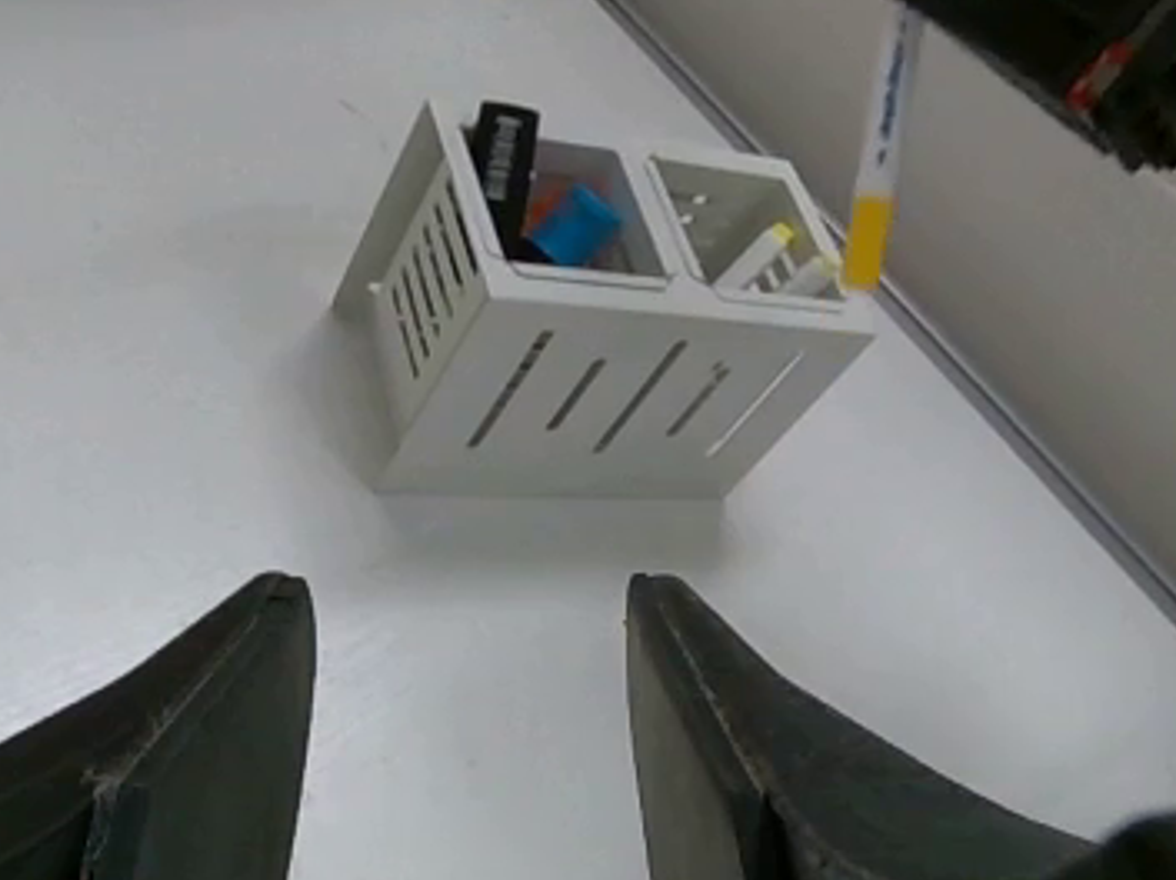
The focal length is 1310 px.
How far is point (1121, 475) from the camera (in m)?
0.812
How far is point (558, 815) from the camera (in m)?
0.504
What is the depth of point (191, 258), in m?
0.597
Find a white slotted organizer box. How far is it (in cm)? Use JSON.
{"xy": [634, 378], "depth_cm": 54.3}
